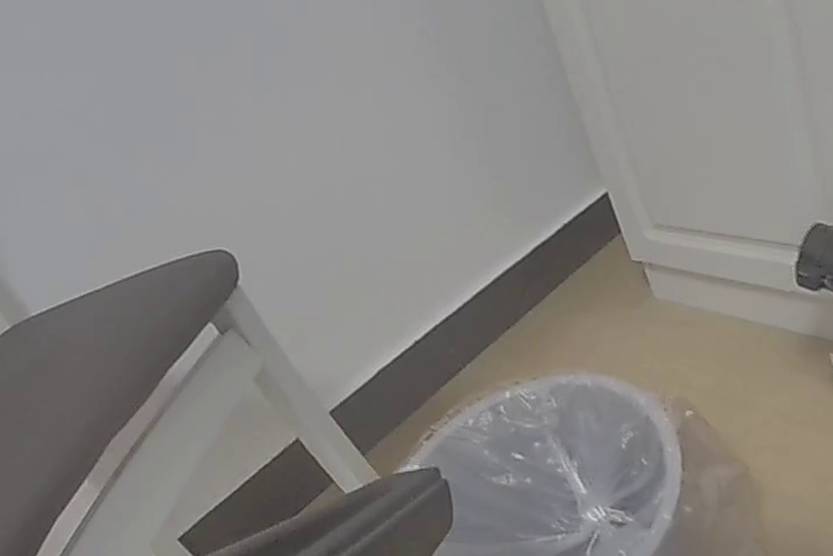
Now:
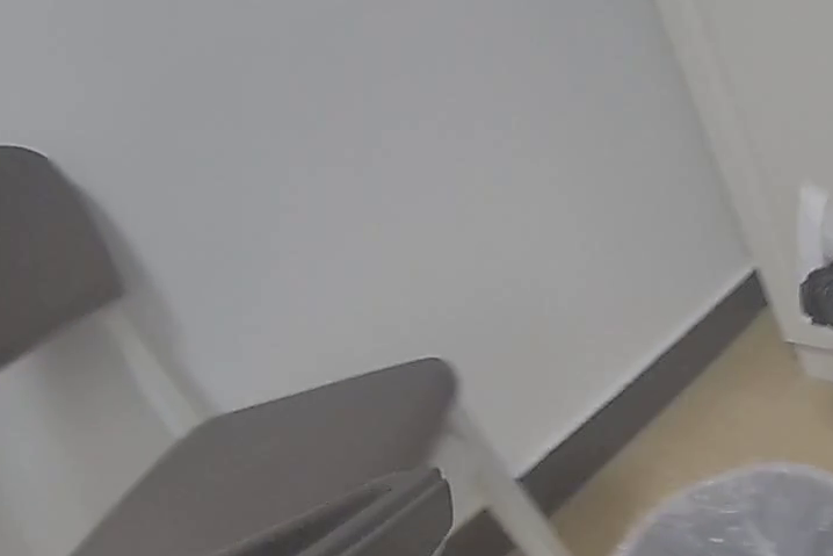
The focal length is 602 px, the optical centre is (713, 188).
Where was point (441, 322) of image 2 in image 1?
[264, 232]
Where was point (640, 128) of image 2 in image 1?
[493, 33]
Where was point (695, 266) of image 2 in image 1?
[546, 182]
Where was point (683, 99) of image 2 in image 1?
[542, 6]
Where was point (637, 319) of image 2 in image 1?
[480, 234]
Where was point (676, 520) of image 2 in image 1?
[475, 433]
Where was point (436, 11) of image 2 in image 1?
out of view
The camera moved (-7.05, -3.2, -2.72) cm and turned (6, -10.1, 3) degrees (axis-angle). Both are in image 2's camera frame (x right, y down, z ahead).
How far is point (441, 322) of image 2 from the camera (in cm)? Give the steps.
Same point in image 1: (264, 232)
Lens distortion: too large to triangulate
Estimated depth ≈ 75.5 cm
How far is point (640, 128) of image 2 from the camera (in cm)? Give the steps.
Same point in image 1: (493, 33)
Lens distortion: too large to triangulate
Estimated depth ≈ 99.5 cm
